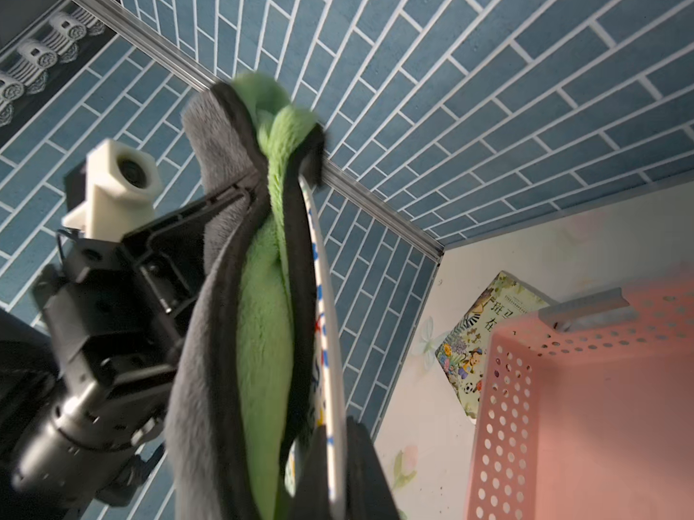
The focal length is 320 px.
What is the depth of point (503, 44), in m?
0.38
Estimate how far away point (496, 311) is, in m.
0.54
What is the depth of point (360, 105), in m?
0.56
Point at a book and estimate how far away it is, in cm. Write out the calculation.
Pixel: (504, 301)
Edges: (453, 388), (520, 283)
Apparent span = √((520 − 453)² + (388 − 283)²) = 125 px
Real span ≈ 19.4 cm
Distance from the camera = focal length × real span ÷ apparent span = 320 × 19.4 ÷ 125 = 49.7 cm
